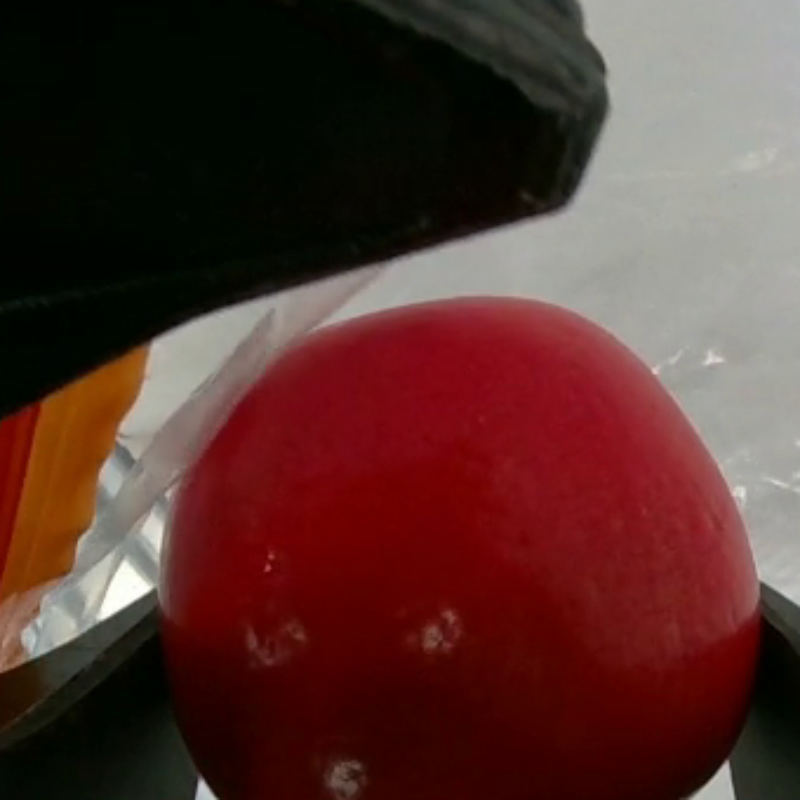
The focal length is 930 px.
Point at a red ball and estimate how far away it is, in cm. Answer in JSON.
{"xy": [457, 587], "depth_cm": 9.5}
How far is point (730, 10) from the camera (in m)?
0.283
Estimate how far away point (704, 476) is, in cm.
11.3
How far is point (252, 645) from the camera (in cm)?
9.8
